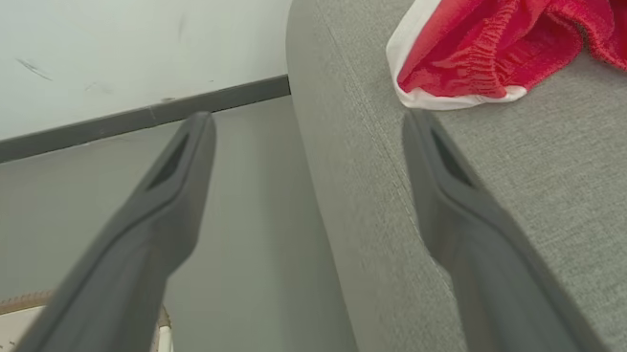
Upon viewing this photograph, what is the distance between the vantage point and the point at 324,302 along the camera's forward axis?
0.619 metres

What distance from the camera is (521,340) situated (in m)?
0.067

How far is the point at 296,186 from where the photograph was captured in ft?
2.522

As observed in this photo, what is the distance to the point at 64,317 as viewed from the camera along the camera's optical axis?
2.52 inches

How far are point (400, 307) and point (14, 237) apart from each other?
0.726 meters

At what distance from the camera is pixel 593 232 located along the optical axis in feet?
0.720

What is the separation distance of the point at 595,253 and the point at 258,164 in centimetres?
63.9

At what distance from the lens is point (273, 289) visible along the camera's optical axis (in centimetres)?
64.3

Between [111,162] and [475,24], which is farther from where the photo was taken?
[111,162]

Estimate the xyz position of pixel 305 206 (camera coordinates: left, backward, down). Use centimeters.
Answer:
(1.0, -73.6, 4.5)

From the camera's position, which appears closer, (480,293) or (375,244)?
(480,293)

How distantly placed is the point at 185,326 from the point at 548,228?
50.6 cm

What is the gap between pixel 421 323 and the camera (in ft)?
0.819

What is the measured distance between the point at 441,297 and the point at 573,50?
0.521ft

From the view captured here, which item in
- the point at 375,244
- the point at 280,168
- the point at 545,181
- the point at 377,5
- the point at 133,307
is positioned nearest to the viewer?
the point at 133,307

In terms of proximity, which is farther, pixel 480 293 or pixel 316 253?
pixel 316 253

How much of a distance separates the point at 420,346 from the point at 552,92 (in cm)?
15.7

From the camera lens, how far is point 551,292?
71 mm

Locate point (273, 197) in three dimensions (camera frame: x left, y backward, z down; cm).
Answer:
(6.2, -75.6, 3.3)

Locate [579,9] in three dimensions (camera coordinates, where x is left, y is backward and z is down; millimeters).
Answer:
(-144, -256, -90)

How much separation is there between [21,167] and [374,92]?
0.811m

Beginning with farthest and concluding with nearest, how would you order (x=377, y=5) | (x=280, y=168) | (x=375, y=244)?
(x=280, y=168)
(x=377, y=5)
(x=375, y=244)

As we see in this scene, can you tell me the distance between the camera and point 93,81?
82.9 cm
